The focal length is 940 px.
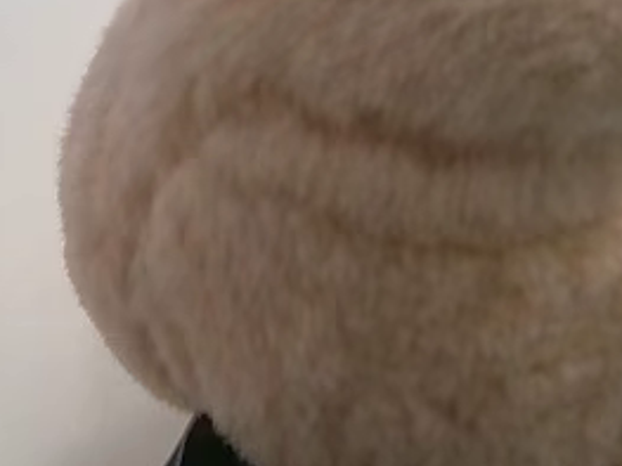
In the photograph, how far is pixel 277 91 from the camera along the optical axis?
0.221ft

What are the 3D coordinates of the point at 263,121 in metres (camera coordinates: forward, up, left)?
(0.068, 0.008, 0.003)

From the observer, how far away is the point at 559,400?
65 millimetres

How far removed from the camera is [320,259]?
0.220 feet

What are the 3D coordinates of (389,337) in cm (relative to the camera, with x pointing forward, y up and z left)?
(6.6, -0.7, -0.6)

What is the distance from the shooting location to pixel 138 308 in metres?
0.076

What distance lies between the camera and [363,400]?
0.068 m

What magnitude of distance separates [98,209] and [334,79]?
0.077ft

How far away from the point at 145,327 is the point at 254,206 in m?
0.016

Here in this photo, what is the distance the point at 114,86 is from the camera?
0.249 feet

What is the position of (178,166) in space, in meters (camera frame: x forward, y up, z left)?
(0.072, 0.005, 0.010)

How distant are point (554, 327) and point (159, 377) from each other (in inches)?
1.29

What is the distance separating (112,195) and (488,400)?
34mm

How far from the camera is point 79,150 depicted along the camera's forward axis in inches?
3.12

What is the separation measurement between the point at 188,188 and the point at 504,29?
0.084 feet

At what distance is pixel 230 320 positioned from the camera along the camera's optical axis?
7.1 cm

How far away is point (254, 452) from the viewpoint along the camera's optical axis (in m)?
0.073
